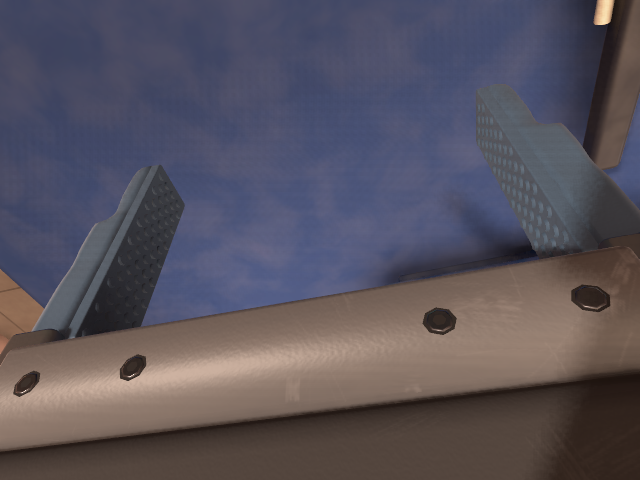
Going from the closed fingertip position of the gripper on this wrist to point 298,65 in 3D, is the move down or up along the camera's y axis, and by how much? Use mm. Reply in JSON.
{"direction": "up", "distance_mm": 106}

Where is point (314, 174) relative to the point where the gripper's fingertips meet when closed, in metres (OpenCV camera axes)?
(-0.004, -0.031, 0.250)

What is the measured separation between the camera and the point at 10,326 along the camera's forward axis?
1.724m

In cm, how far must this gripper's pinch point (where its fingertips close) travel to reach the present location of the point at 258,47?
21.2

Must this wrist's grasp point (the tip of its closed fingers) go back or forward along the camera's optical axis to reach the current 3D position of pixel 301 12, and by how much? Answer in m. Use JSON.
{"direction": "forward", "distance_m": 0.156}

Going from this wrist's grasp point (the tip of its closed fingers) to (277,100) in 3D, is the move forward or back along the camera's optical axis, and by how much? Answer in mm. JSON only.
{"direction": "forward", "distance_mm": 200}

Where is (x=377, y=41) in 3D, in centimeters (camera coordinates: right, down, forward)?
(4.4, -15.1, 32.2)

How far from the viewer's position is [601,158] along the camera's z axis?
0.347m

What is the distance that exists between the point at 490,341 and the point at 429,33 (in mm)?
317

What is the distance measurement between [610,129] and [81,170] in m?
0.449

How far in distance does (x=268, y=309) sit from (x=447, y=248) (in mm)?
426

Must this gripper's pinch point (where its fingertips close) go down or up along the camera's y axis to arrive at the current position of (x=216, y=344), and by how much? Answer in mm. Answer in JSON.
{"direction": "down", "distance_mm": 48}

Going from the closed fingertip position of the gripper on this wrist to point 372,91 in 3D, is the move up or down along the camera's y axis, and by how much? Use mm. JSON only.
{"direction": "up", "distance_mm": 91}

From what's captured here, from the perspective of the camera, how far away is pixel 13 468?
0.204 feet

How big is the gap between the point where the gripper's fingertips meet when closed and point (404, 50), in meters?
0.221

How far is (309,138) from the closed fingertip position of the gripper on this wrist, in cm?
23.2

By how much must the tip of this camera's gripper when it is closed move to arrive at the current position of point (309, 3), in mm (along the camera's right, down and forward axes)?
(-6, -138, 152)

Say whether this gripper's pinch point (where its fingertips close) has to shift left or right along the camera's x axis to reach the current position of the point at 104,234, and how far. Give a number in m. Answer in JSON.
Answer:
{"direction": "left", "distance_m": 0.063}

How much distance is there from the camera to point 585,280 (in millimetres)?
61

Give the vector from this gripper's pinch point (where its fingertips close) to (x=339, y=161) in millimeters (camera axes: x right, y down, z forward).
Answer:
(20, -41, 241)
